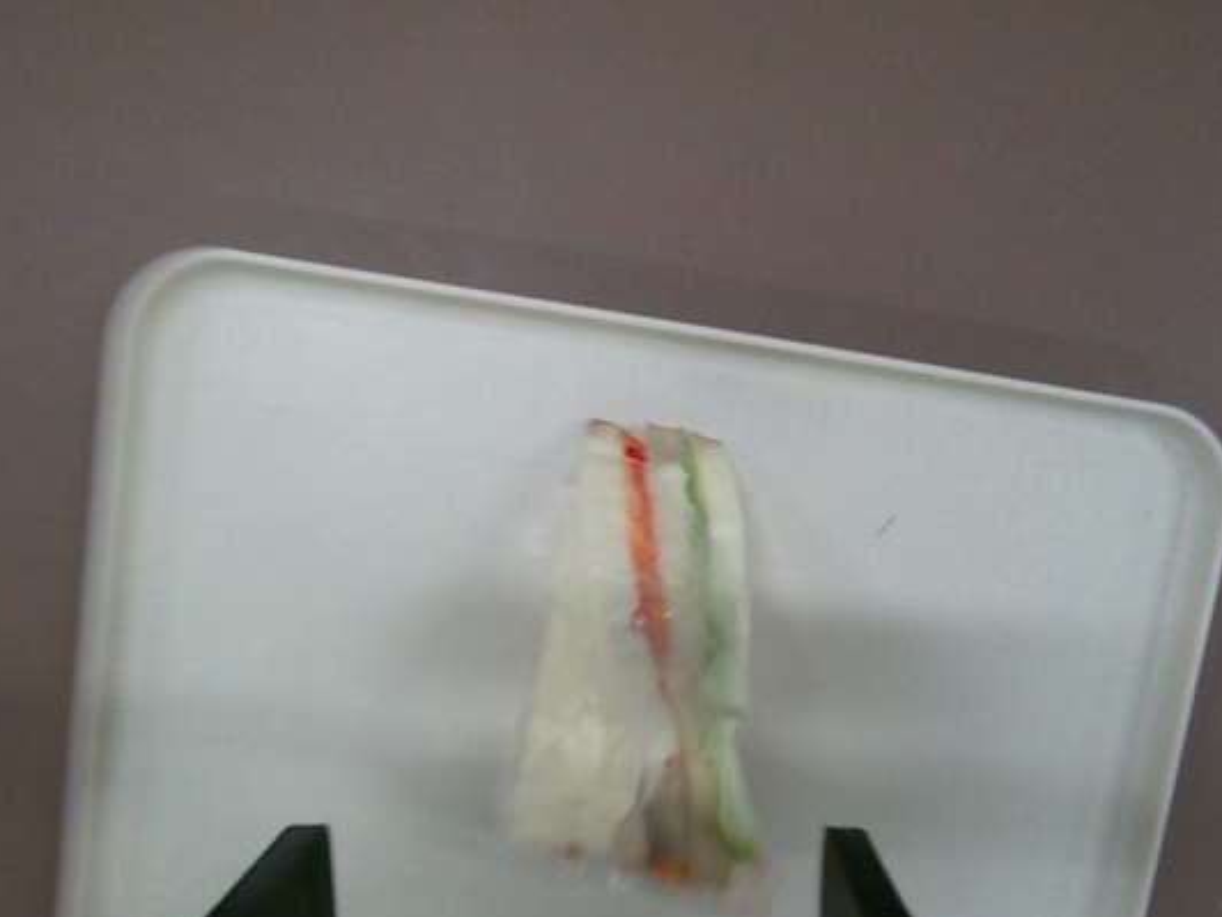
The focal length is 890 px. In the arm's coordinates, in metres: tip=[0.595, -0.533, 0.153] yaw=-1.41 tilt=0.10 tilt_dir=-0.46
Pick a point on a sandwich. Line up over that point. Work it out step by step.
Sandwich: pixel (648, 672)
Where the gripper would land: (587, 678)
Offset right in the image ≈ 0.021 m
Offset up in the image ≈ 0.002 m
Image right, in the arm's axes = (cos(yaw), sin(yaw)) = (cos(-1.41), sin(-1.41)) = (0.160, -0.987)
Image up, in the arm's axes = (-sin(yaw), cos(yaw)) = (0.987, 0.160)
Move = offset right * image right + offset up * image up = 0.021 * (0.160, -0.987) + 0.002 * (0.987, 0.160) = (0.005, -0.020) m
Target = tip + move = (0.595, -0.533) + (0.005, -0.020) = (0.600, -0.553) m
Length of the move = sqrt(0.005^2 + (-0.020)^2) = 0.021 m
Lined up before the move (within 0.02 m)? 0.021 >= 0.02, so no
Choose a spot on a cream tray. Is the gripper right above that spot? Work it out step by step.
Cream tray: pixel (325, 573)
Where the gripper would land: (587, 678)
Offset right in the image ≈ -0.086 m
Offset up in the image ≈ 0.037 m
Image right, in the arm's axes = (cos(yaw), sin(yaw)) = (cos(-1.41), sin(-1.41)) = (0.160, -0.987)
Image up, in the arm's axes = (-sin(yaw), cos(yaw)) = (0.987, 0.160)
Move = offset right * image right + offset up * image up = -0.086 * (0.160, -0.987) + 0.037 * (0.987, 0.160) = (0.023, 0.091) m
Target = tip + move = (0.595, -0.533) + (0.023, 0.091) = (0.618, -0.442) m
Length of the move = sqrt(0.023^2 + 0.091^2) = 0.094 m
Lined up (within 0.02 m)? 0.094 >= 0.02, so no
